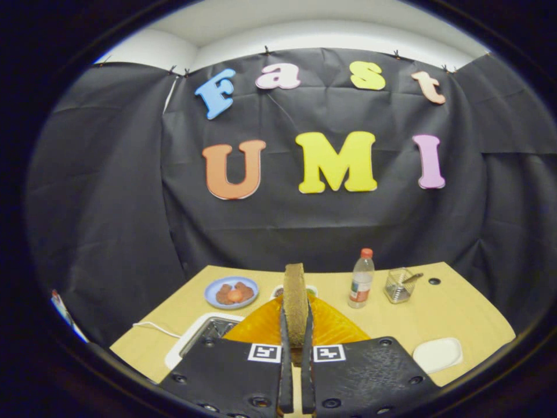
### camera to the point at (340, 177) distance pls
78.2 cm

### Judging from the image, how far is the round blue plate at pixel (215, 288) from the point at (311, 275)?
39.0 cm

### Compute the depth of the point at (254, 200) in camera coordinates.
85.2 cm

